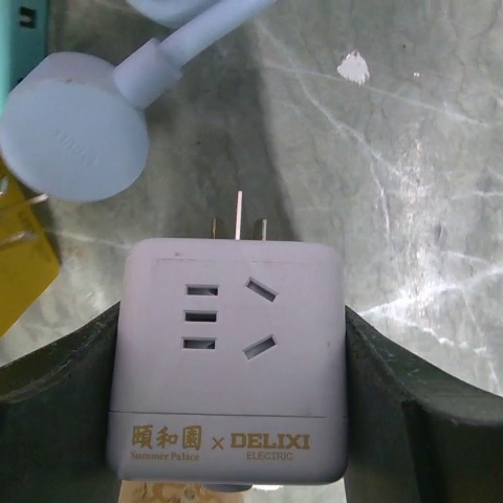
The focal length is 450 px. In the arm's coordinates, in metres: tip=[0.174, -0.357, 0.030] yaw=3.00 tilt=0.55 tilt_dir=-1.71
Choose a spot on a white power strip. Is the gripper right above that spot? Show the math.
White power strip: pixel (230, 419)
Spot straight below the gripper: (239, 307)
Offset right in the picture ≈ 0.000 m
Offset up in the picture ≈ -0.001 m
Picture right, in the arm's axes = (cos(yaw), sin(yaw)) = (cos(3.00), sin(3.00)) = (-0.990, 0.141)
Picture up, in the arm's axes = (-sin(yaw), cos(yaw)) = (-0.141, -0.990)
Move = offset right · picture right + offset up · picture up = 0.000 · (-0.990, 0.141) + (-0.001) · (-0.141, -0.990) = (0.000, 0.001) m
New position = tip + move = (0.174, -0.357) + (0.000, 0.001) = (0.174, -0.356) m
Length of the move = √(0.000² + 0.001²) = 0.001 m
Lined up (within 0.02 m)? 0.001 < 0.02, so yes
